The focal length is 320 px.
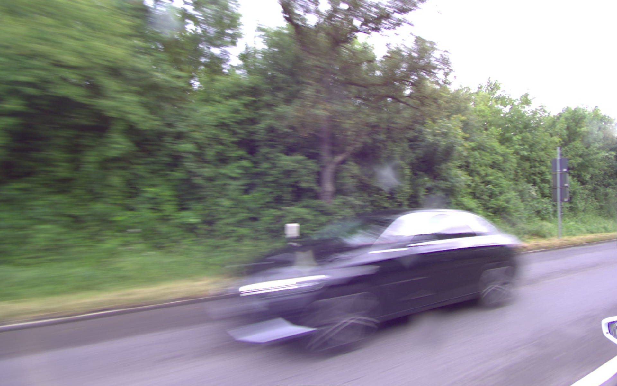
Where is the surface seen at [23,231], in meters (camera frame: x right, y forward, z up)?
(-6.10, 6.72, -0.74)

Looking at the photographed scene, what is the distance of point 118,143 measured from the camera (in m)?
7.56

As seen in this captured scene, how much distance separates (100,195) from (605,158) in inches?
1338

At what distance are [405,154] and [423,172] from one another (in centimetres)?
164

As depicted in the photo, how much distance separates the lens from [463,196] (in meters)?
15.5

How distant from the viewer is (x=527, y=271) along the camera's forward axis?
5265 mm

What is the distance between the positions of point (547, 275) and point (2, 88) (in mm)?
12478

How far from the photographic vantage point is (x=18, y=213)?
7.22 m

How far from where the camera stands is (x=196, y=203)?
8.60 meters

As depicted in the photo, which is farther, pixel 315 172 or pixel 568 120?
pixel 568 120

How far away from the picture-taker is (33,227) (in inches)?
279

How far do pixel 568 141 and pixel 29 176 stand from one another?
30.1 metres

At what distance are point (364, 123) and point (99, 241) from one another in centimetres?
836

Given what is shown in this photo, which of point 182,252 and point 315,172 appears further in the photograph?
point 315,172

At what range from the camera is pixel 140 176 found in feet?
28.7

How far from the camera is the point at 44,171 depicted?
24.8 feet

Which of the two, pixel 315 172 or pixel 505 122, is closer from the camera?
pixel 315 172

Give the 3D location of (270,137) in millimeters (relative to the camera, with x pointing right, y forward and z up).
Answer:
(-1370, 10613, 1847)

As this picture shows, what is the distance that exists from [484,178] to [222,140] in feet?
45.3

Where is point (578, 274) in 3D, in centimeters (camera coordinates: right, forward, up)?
(570, 674, -162)

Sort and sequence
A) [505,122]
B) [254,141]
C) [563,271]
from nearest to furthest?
[563,271] < [254,141] < [505,122]

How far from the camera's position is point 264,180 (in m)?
10.3

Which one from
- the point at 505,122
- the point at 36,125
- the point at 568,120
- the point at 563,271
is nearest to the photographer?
the point at 563,271
